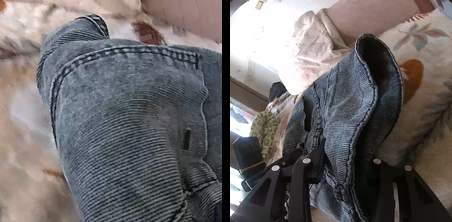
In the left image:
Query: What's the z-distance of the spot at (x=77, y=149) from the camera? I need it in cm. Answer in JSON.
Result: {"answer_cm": 10.7}
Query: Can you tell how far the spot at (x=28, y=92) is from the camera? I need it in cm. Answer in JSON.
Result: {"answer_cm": 19.7}
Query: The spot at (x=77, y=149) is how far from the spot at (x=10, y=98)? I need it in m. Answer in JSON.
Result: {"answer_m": 0.105}
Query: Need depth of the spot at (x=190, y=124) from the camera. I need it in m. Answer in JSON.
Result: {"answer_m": 0.136}
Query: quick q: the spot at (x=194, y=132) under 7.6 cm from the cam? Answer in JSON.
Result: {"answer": false}
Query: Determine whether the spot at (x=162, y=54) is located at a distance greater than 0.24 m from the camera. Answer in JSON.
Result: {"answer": false}
